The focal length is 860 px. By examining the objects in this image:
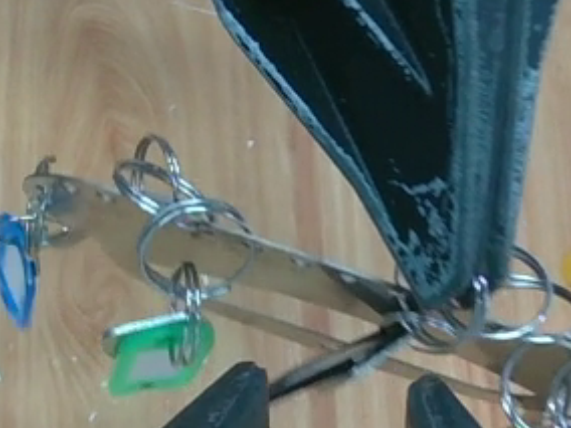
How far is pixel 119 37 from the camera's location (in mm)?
413

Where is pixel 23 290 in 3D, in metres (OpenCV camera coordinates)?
(-0.105, 0.032, 0.361)

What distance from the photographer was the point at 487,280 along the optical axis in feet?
0.492

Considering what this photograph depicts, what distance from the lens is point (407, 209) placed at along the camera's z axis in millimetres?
154

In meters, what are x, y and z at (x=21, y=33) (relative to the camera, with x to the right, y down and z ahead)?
(-0.113, -0.078, 0.395)

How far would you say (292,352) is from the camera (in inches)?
15.78

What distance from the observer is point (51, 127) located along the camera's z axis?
38.8cm

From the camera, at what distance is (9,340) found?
356 mm

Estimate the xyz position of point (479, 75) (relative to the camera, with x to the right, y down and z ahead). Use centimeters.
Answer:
(3.2, -2.3, 14.1)

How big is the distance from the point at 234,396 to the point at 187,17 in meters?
0.325

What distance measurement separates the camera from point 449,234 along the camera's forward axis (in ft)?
0.482

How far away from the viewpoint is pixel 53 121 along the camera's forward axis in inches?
15.30

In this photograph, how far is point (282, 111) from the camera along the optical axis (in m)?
0.437

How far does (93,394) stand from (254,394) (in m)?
0.243
